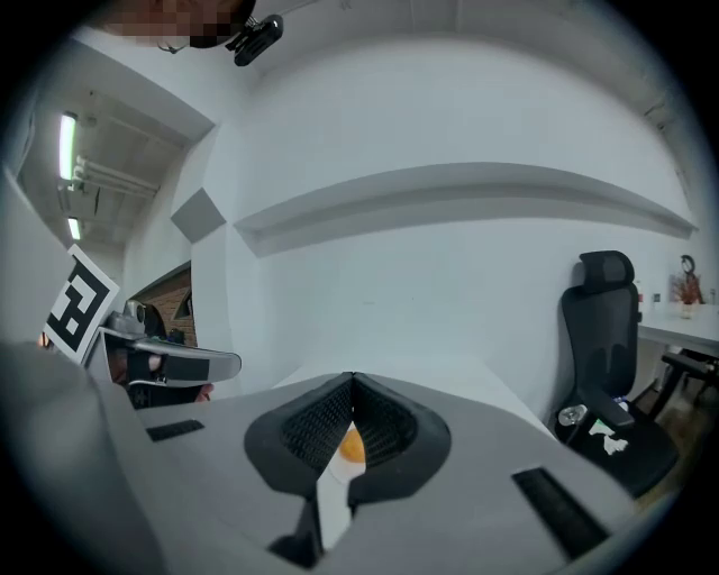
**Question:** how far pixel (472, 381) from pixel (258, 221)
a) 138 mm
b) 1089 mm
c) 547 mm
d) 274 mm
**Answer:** b) 1089 mm

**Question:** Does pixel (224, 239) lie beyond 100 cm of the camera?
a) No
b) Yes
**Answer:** a) No

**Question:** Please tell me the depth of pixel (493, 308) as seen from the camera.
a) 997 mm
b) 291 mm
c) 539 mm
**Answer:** c) 539 mm

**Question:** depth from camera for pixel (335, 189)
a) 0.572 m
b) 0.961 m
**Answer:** a) 0.572 m

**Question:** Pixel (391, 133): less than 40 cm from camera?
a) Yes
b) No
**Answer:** b) No

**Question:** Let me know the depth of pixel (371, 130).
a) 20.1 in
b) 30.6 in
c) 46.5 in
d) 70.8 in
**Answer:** a) 20.1 in

